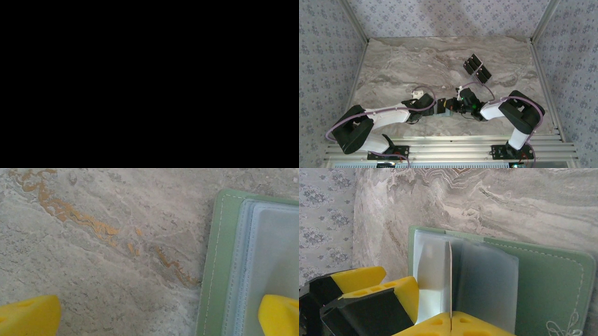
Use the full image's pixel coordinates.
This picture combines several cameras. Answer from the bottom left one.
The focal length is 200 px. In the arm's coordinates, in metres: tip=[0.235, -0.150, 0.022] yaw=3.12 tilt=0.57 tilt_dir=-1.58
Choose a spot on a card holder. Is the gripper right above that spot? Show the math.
Card holder: pixel (210, 277)
Spot straight below the gripper: (160, 301)
Error right in the picture ~ 0.026 m
Error up in the picture ~ 0.013 m
Picture right, in the arm's axes = (cos(yaw), sin(yaw)) = (cos(3.12), sin(3.12)) = (-1.000, 0.022)
Picture up, in the arm's axes = (-sin(yaw), cos(yaw)) = (-0.022, -1.000)
Move = error right * picture right + error up * picture up = 0.026 * (-1.000, 0.022) + 0.013 * (-0.022, -1.000) = (-0.026, -0.012) m
Goal = tip + move = (0.235, -0.150) + (-0.026, -0.012) = (0.209, -0.162) m
Length of the move = sqrt((-0.026)**2 + (-0.012)**2) = 0.029 m
Lined up (within 0.02 m)? 0.029 >= 0.02, so no
